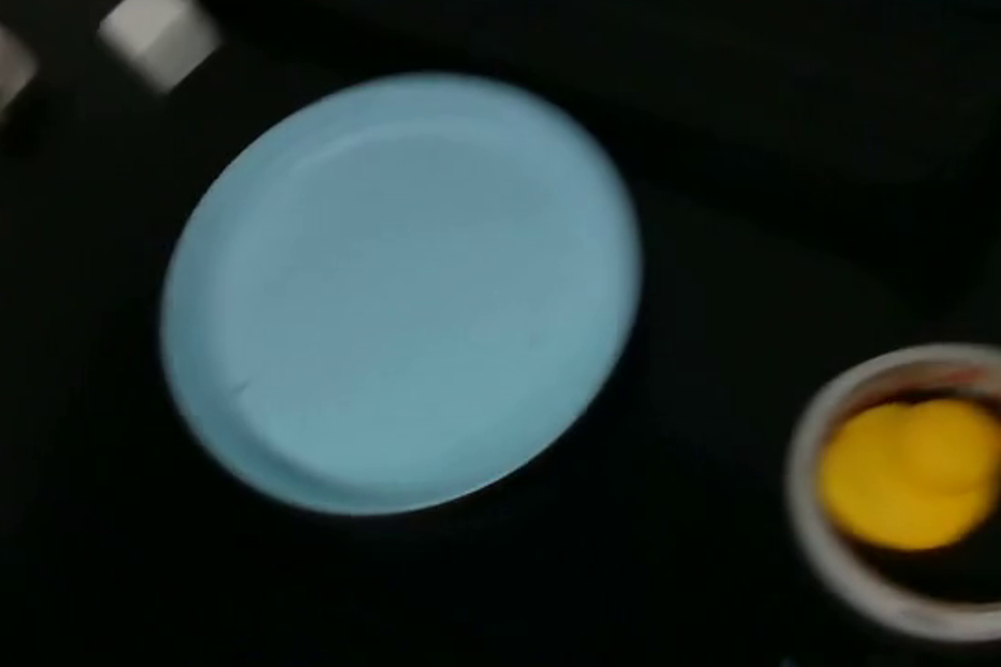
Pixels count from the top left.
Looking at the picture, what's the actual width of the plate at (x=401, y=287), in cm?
19.2 centimetres
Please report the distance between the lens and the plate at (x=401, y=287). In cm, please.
44.3 centimetres
